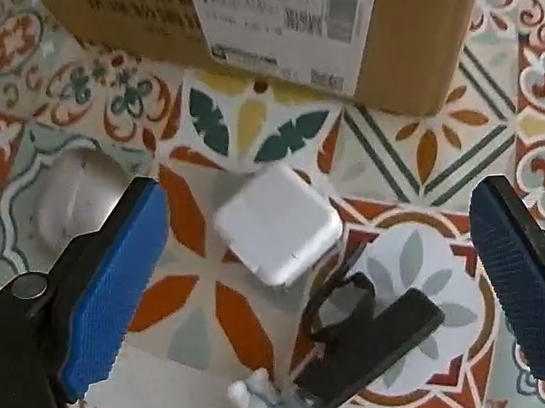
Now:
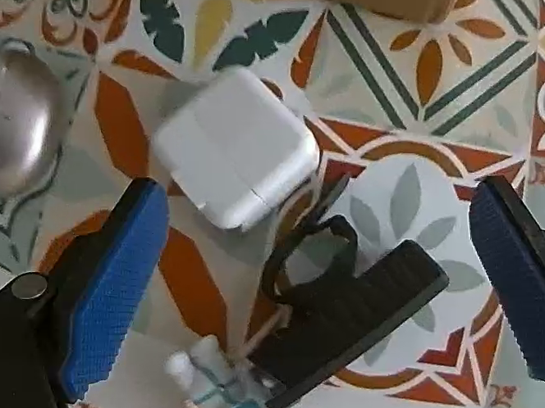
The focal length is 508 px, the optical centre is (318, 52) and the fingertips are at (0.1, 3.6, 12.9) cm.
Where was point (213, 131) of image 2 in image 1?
[258, 211]
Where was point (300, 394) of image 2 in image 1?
[334, 407]
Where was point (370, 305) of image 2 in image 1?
[386, 338]
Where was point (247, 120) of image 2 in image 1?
[284, 201]
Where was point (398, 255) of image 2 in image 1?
[405, 299]
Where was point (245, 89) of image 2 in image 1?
[282, 177]
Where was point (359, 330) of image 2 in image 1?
[378, 357]
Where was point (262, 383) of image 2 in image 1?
[304, 401]
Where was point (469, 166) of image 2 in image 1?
[461, 229]
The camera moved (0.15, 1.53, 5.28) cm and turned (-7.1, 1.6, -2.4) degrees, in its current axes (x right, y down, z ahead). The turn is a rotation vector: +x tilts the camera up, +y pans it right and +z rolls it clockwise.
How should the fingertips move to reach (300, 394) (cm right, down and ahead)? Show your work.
Same point in image 1: (334, 407)
Lens distortion: too large to triangulate
Estimated depth ≈ 13.0 cm
Right of the camera ≈ -0.5 cm
Down from the camera ≈ 10.5 cm
From the fingertips = (right, down, depth) - fingertips = (-0.5, 10.5, 13.0) - (0.1, 3.6, 12.9) = (-0.6, 6.9, 0.1) cm
Between the fingers? no
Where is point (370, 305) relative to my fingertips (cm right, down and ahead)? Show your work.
Same point in image 1: (386, 338)
Lens distortion: too large to triangulate
Estimated depth ≈ 14.1 cm
Right of the camera ≈ 1.6 cm
Down from the camera ≈ 7.8 cm
From the fingertips = (right, down, depth) - fingertips = (1.6, 7.8, 14.1) - (0.1, 3.6, 12.9) = (1.5, 4.2, 1.2) cm
Between the fingers? no
